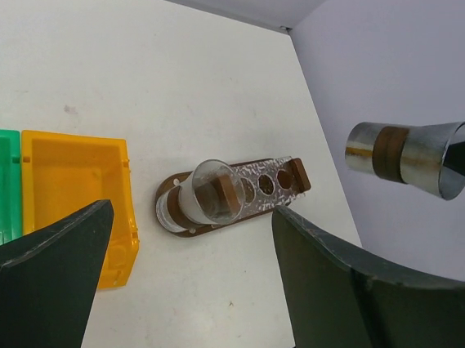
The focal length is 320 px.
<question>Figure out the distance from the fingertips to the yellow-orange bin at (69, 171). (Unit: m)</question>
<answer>0.332</answer>
